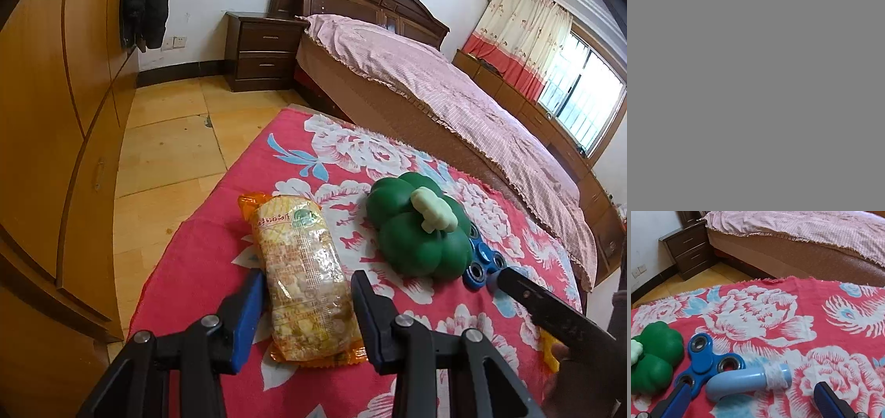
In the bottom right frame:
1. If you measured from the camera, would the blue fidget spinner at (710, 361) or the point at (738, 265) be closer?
the blue fidget spinner at (710, 361)
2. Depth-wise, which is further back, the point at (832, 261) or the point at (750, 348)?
the point at (832, 261)
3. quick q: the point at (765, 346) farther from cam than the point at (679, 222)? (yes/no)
no
